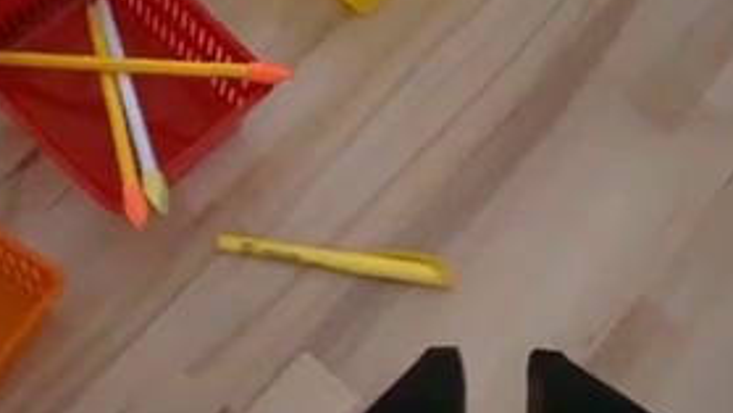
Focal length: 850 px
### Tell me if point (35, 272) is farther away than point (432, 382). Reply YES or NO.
YES.

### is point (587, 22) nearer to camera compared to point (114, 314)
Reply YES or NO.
NO.

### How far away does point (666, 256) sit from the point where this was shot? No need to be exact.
53 cm.

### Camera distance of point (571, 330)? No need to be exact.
50 cm.

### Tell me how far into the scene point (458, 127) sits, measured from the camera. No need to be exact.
54 cm.

